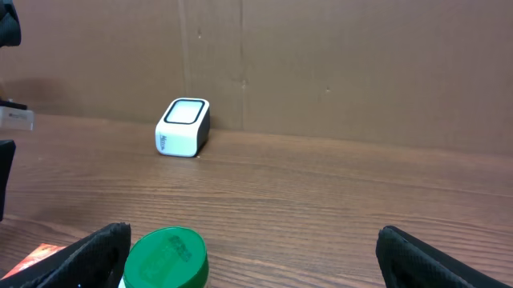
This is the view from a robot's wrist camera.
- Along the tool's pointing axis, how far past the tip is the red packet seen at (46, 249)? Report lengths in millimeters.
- 135 mm
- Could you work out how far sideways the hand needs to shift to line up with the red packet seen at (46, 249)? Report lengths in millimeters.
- 228 mm to the left
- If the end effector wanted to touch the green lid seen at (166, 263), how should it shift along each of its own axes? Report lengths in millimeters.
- 70 mm to the left / 100 mm down / 74 mm forward
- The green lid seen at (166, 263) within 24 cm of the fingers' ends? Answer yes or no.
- yes
